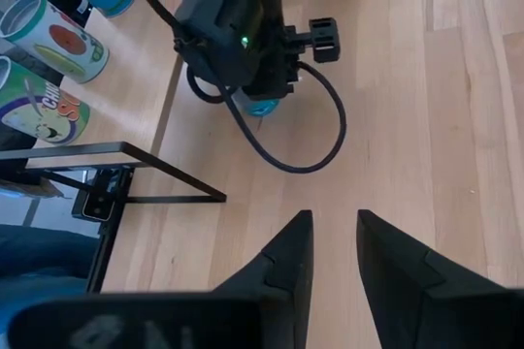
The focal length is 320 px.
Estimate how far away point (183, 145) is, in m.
0.515
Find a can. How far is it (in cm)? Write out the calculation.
Pixel: (40, 111)
Opposite edges: (20, 130), (47, 82)
Apparent size = sqrt((47 - 20)^2 + (130 - 82)^2) = 55 px
True size: about 5.9 cm
Depth = focal length * true size / apparent size = 320 * 5.9 / 55 = 34.3 cm
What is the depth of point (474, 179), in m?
0.351
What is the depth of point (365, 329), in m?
0.333
